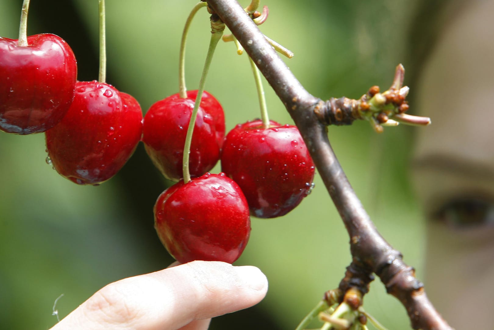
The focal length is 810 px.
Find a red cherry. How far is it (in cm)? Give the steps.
Pixel: (94, 133)
Endpoints: (67, 178), (122, 93)
Span in the image = √((122 − 67)² + (178 − 93)²) = 101 px
True span ≈ 2.6 cm
Distance from the camera = focal length × true span / span in the image = 810 × 2.6 / 101 = 20.9 cm
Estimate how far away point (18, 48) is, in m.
0.190
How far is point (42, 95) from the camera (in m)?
0.192
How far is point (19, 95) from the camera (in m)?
0.191
